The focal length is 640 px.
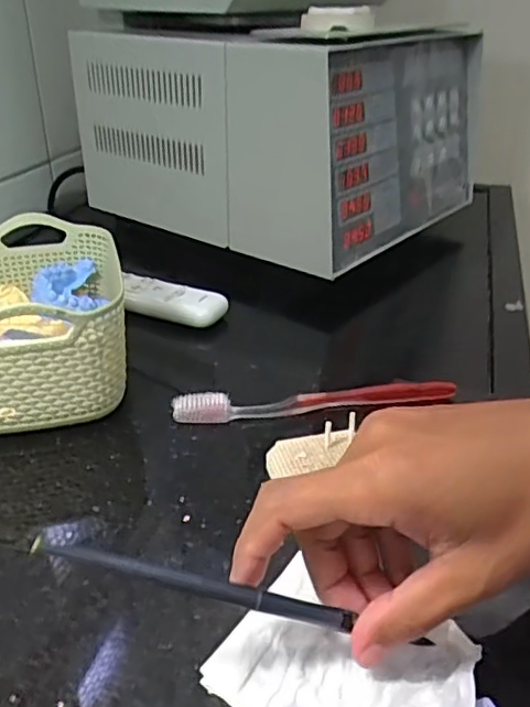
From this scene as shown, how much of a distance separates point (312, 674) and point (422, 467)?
10.4 centimetres

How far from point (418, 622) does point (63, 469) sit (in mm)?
223

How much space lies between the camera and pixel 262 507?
24.0 cm

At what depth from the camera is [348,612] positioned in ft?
0.850

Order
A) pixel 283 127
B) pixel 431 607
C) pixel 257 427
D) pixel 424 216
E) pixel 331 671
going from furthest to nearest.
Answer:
pixel 424 216, pixel 283 127, pixel 257 427, pixel 331 671, pixel 431 607

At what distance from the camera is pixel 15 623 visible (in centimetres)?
28.6

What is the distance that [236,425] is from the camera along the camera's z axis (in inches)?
16.29

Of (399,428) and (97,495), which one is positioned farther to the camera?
(97,495)

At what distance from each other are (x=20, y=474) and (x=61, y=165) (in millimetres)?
596

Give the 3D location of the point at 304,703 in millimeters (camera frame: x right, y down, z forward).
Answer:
(16, 138, 254)

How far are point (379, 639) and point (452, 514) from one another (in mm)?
60

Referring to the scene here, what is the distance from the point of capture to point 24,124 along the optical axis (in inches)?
33.98

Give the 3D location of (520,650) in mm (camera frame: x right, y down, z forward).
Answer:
(109, 127, 277)

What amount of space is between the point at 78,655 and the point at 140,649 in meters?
0.026

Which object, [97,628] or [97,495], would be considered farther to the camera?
[97,495]

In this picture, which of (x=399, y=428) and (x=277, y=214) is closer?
(x=399, y=428)

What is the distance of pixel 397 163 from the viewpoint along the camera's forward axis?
677mm

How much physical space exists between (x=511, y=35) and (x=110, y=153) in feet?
1.598

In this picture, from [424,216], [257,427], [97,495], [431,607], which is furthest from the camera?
[424,216]

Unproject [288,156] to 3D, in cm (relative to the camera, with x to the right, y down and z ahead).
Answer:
(2.5, -21.3, 69.7)

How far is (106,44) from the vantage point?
2.126 ft

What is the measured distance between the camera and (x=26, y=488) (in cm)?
36.2

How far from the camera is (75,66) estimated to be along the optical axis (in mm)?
686
